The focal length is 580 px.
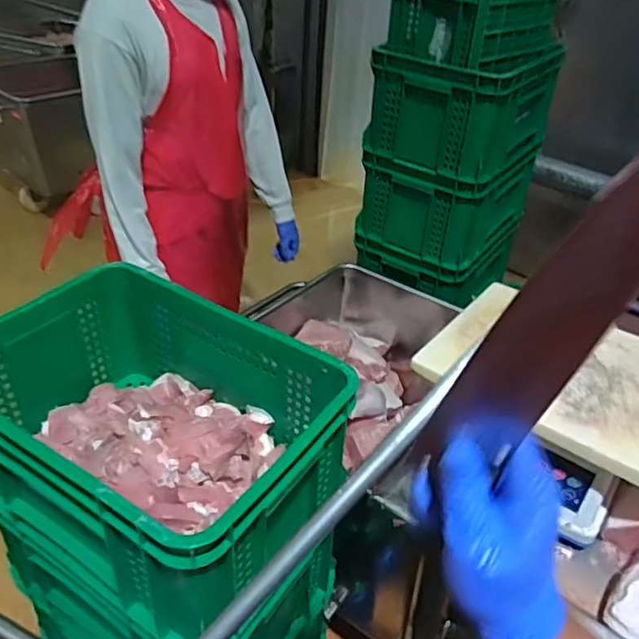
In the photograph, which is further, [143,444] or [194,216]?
[194,216]

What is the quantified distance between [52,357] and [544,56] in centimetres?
139.5

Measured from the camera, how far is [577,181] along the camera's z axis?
96.33 inches

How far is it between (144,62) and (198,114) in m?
0.154

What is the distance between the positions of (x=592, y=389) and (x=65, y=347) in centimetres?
85.8

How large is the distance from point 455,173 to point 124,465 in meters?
1.055

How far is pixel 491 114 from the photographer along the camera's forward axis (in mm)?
1360

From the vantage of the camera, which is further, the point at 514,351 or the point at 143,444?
the point at 143,444

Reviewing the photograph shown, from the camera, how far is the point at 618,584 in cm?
74.6

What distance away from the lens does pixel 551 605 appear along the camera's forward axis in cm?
31.6

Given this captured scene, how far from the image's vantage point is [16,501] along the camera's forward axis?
2.855 ft

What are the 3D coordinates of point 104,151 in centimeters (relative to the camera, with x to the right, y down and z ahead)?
(-44.9, -35.2, 123.3)

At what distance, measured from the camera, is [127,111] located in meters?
1.237

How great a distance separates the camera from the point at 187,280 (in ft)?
4.835

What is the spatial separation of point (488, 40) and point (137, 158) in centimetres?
85.3

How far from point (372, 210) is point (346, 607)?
1039mm

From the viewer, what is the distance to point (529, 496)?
1.008 ft

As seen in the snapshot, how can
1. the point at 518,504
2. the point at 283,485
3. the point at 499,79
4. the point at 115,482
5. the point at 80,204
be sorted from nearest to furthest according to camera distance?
the point at 518,504
the point at 283,485
the point at 115,482
the point at 499,79
the point at 80,204

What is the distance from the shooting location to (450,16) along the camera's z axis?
1.352 m

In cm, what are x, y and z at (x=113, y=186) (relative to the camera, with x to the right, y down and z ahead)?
(-43.8, -28.3, 125.4)

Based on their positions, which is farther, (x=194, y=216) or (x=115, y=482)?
(x=194, y=216)

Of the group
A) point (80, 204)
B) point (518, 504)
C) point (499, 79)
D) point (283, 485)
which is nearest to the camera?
point (518, 504)

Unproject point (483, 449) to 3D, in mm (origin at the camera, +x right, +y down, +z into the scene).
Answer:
(86, 68, 304)
